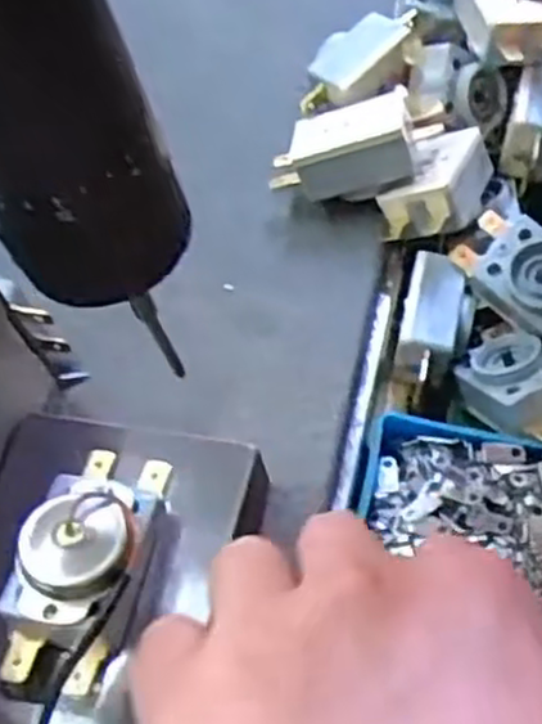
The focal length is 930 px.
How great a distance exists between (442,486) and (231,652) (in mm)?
118

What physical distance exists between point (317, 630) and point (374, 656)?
12 mm

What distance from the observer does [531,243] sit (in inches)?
11.27

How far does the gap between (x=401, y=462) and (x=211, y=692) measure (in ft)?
0.425

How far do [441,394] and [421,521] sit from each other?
5.6cm

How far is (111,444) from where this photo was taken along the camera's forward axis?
0.254m

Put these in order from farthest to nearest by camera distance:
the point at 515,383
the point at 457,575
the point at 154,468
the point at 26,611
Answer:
1. the point at 515,383
2. the point at 154,468
3. the point at 26,611
4. the point at 457,575

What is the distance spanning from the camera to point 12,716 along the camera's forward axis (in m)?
0.222

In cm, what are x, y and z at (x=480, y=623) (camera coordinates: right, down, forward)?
(3.8, 4.7, 16.4)

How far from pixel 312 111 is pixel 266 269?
0.055 m

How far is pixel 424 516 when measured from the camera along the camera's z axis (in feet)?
0.883

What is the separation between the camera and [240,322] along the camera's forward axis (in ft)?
0.987

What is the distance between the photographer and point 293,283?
0.306 m

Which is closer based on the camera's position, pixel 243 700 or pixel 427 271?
pixel 243 700

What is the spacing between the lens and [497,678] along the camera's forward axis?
0.508 feet

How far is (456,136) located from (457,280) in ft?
0.166

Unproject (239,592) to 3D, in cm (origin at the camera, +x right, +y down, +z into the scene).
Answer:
(-0.6, 4.6, 18.8)

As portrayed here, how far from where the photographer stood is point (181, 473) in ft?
0.811

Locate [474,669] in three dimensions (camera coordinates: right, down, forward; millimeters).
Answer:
(35, 53, 156)

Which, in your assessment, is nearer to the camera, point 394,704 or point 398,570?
point 394,704

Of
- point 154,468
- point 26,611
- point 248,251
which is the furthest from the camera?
point 248,251

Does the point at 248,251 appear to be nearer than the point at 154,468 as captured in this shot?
No

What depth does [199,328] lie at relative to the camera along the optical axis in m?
0.300
